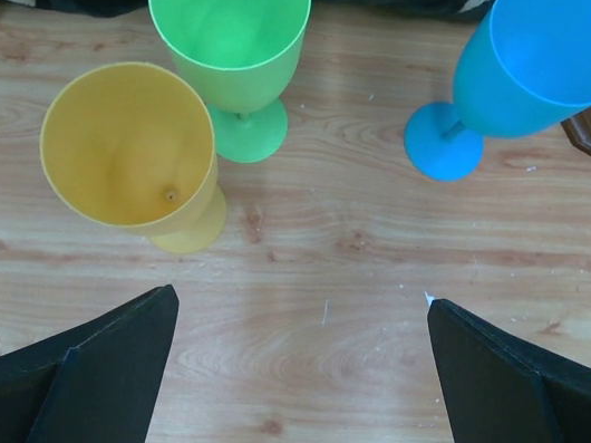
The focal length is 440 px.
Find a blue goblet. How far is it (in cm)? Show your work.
Location: (550, 51)
Edges: (482, 21), (541, 130)
Size in pixels = √((541 - 482)² + (130 - 21)²) = 124 px
True size ≈ 7.5 cm
Distance = focal length × true size / size in pixels = 440 × 7.5 / 124 = 26.6 cm
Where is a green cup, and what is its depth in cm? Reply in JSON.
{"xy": [231, 31], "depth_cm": 30.0}
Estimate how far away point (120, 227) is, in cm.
20.5
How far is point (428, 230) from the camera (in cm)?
39.2
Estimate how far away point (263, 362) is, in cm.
36.6
